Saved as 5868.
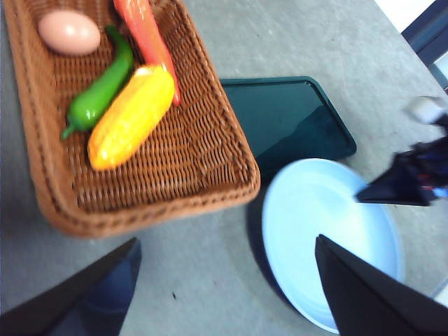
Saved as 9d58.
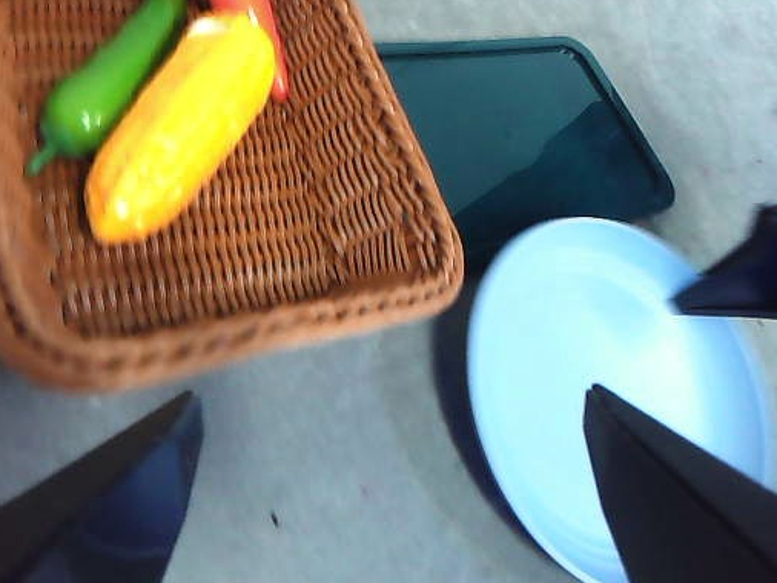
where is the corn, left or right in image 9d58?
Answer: left
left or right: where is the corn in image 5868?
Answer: left
